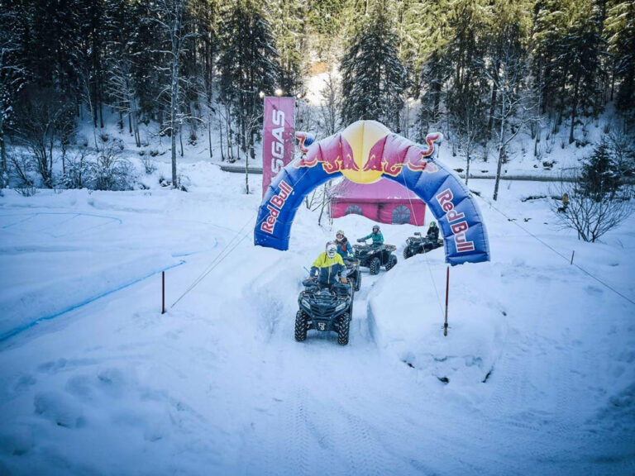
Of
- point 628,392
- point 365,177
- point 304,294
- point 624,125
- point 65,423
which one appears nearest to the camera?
point 65,423

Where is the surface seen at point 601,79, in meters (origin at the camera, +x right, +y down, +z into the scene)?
(22.55, -12.57, 25.28)

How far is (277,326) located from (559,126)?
31129 mm

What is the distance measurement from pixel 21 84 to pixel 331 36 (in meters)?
29.2

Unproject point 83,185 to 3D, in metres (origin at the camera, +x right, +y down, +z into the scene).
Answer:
(-11.17, -2.50, 15.17)

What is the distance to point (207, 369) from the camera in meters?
4.41

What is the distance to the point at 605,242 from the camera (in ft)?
31.0

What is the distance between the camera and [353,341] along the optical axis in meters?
6.08

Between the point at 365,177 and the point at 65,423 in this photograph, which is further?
the point at 365,177

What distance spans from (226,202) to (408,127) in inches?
852

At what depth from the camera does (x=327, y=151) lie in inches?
316

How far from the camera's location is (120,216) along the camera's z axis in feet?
32.0

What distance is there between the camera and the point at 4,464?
242 centimetres

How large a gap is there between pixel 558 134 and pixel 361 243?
24.4m

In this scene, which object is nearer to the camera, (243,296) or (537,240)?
(243,296)

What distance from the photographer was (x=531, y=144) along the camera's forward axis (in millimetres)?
26594

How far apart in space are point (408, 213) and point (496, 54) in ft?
44.5

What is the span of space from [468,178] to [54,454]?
2455cm

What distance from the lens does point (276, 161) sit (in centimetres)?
1201

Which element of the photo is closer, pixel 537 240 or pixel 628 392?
pixel 628 392

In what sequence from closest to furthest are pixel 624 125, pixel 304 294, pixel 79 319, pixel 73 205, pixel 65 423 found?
pixel 65 423, pixel 79 319, pixel 304 294, pixel 73 205, pixel 624 125

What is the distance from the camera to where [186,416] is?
349 cm

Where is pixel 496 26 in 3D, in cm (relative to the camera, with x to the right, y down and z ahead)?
(1385, -1635, 2464)
